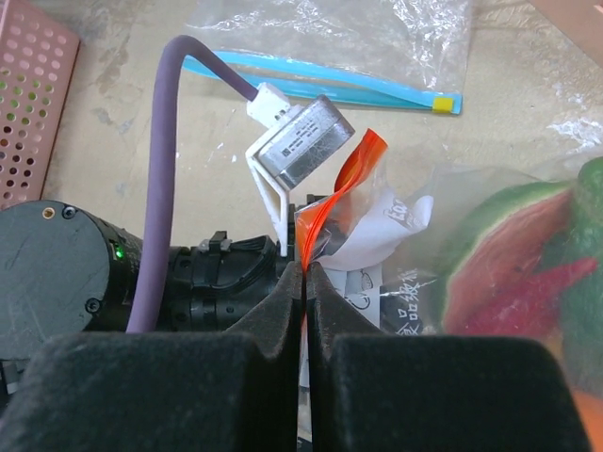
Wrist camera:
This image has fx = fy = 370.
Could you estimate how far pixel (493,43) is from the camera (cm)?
Approximately 28 cm.
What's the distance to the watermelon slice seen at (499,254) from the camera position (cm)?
Approximately 25 cm.
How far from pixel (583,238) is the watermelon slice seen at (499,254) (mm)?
Approximately 48 mm.
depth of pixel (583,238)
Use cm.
Approximately 23 cm.
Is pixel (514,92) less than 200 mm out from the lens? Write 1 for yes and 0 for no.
0
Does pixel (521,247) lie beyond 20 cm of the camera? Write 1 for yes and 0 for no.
1
